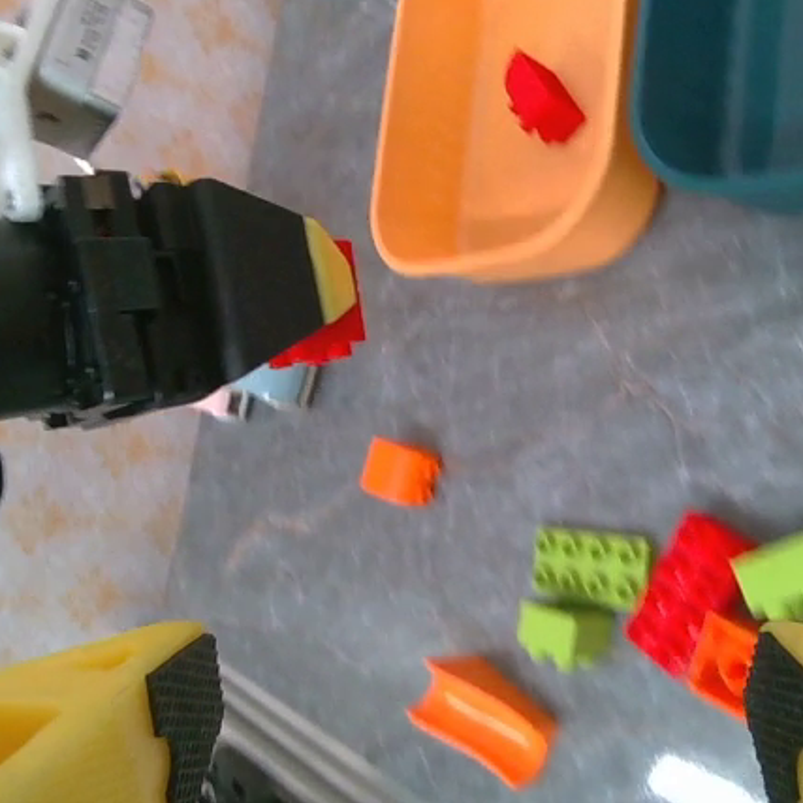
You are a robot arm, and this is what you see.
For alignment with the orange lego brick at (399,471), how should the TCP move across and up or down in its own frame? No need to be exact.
left by 5 cm; down by 16 cm
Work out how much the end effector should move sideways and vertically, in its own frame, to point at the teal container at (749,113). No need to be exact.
right by 12 cm; up by 4 cm
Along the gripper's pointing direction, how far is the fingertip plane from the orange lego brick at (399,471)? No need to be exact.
29 cm
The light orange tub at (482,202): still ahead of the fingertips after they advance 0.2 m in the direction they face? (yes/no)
yes
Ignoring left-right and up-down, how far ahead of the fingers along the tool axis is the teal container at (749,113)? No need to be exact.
29 cm
